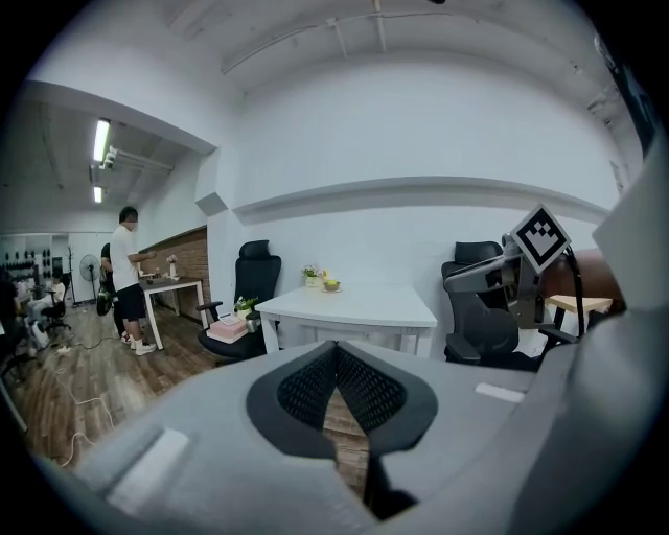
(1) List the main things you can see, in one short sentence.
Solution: I can see a white table, black office chairs, a small plant, pink items on a chair, a standing fan, people, and a black-and-white square marker.
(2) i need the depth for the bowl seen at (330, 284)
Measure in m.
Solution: 0.98
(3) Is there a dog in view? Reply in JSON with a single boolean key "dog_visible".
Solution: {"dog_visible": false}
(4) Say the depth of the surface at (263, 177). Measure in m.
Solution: 1.19
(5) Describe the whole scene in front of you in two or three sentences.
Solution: I'm in a white-walled room with a wood-look floor, facing a white table that has a black office chair on either side. A plant and a small yellow item sit on the table, and pink items and some greenery are on the left chair. Further back on the left, people can be seen in an adjoining area, including one in a white shirt standing by another table.
